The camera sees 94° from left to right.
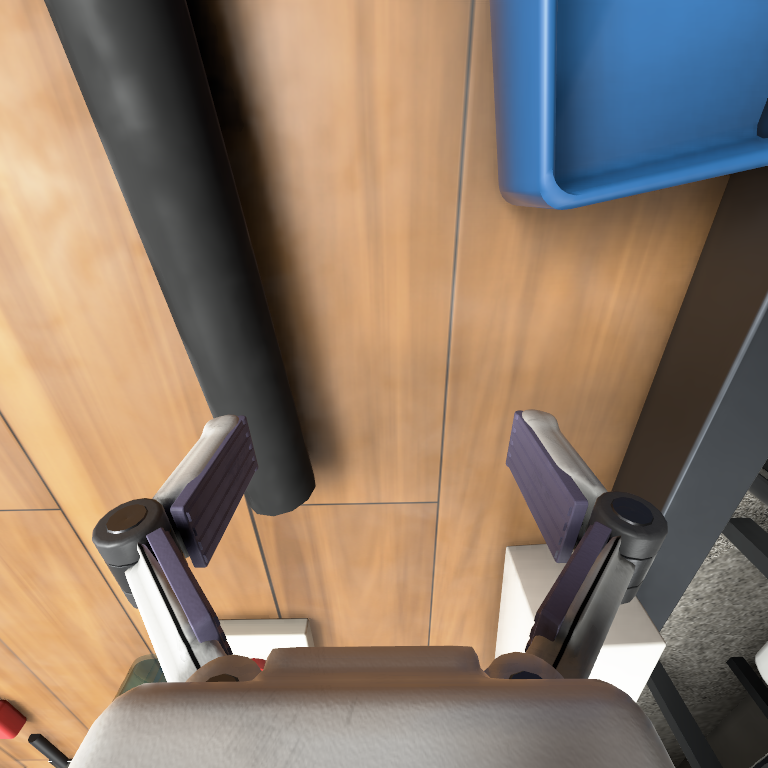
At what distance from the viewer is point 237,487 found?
0.400 feet

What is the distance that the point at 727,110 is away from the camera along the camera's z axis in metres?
0.14

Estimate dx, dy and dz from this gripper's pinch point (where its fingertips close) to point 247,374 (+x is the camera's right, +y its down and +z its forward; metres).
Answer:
(-0.058, -0.025, 0.021)

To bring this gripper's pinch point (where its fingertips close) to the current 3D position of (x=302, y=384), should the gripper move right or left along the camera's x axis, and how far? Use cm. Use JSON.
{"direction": "left", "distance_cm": 4.5}

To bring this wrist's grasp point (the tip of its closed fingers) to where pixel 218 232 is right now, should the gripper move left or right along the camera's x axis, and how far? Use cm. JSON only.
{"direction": "left", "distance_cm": 6.0}

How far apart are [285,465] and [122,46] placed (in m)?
0.16

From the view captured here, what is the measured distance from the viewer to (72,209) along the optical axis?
0.16 meters

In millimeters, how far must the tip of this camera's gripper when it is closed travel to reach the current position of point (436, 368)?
74

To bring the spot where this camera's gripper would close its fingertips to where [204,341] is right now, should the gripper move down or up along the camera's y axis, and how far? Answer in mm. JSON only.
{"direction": "up", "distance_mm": 38}

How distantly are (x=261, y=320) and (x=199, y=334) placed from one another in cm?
2.5

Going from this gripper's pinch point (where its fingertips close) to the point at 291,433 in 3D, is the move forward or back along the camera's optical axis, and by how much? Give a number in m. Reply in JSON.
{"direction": "forward", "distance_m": 0.048}

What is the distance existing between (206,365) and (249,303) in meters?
0.03

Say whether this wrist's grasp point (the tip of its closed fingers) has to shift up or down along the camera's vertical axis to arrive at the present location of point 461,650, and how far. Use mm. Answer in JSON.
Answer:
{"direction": "down", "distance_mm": 20}

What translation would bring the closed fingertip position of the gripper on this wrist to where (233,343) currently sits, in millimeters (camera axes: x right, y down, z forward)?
(-62, -37, 14)

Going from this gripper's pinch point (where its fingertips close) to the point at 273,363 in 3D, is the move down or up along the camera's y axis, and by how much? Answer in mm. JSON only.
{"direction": "up", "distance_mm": 30}

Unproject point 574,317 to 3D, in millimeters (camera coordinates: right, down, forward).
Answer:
(98, -34, 183)

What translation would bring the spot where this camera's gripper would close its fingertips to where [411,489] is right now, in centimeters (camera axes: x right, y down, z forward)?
(2.0, 5.0, 10.4)

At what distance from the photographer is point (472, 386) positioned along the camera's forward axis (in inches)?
7.94

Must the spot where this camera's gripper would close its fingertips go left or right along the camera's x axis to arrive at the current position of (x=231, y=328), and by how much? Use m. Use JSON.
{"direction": "left", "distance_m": 0.061}

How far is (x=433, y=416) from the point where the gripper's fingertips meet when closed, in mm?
82
